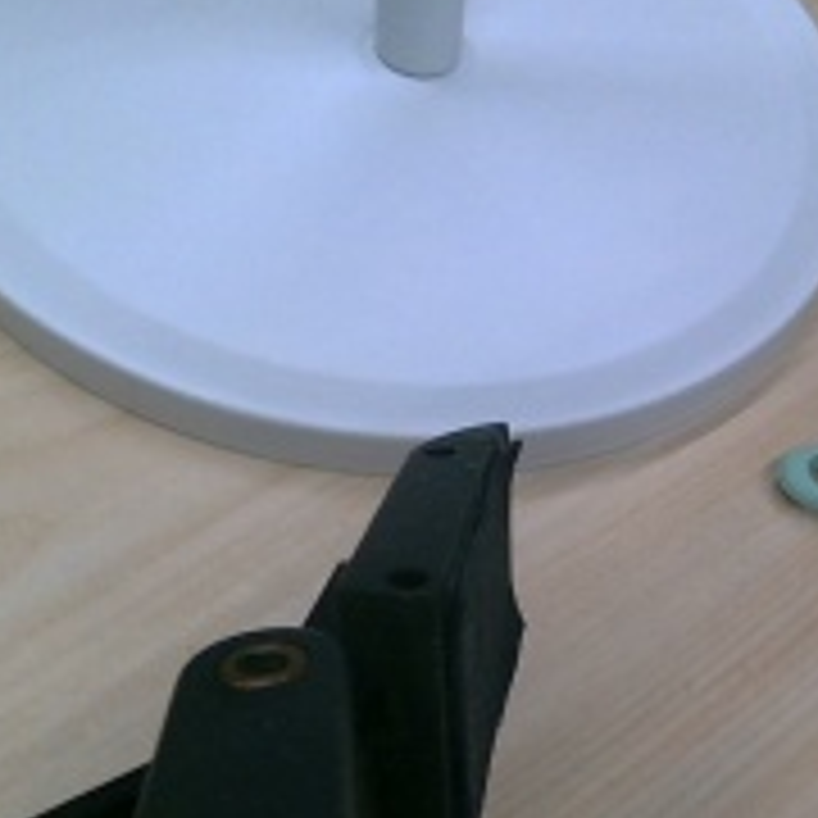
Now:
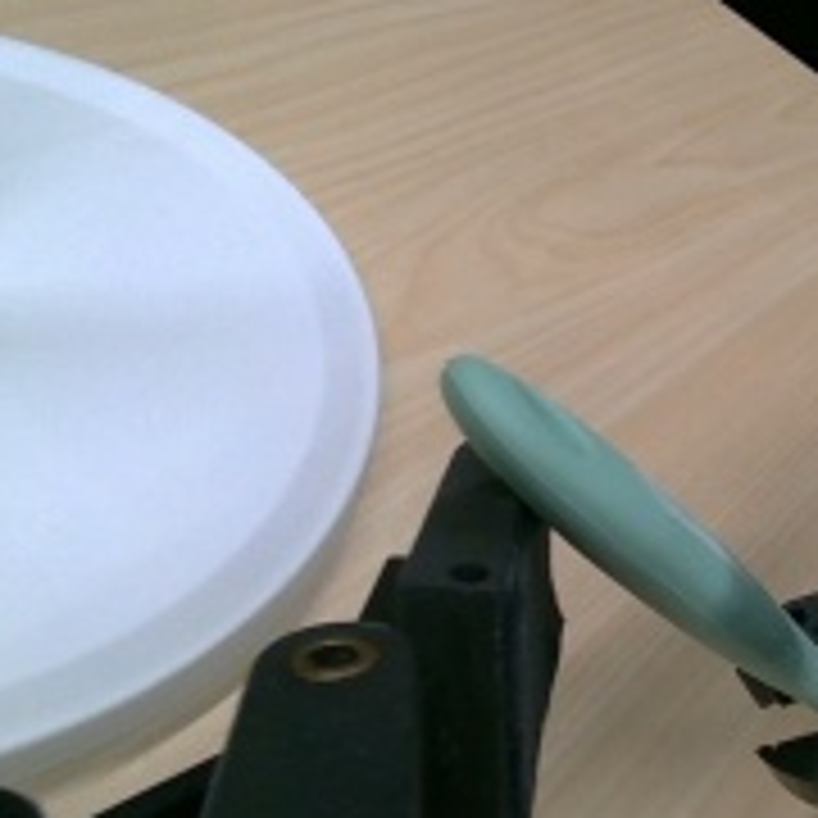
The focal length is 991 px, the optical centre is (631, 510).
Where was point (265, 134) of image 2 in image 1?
out of view
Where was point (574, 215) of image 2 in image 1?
out of view
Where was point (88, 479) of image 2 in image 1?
[610, 210]
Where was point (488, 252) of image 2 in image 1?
out of view
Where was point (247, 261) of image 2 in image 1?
[727, 30]
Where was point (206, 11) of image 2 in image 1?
out of view
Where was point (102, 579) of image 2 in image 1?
[629, 297]
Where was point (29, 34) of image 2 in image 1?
out of view
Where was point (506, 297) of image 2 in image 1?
out of view
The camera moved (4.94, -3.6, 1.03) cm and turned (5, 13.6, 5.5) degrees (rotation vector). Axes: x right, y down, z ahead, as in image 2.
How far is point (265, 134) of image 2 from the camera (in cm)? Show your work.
Same point in image 1: out of view, so can't triangulate
Depth by eye: about 29.4 cm
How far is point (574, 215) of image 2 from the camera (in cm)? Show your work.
Same point in image 1: out of view, so can't triangulate
Depth by eye: about 32.5 cm
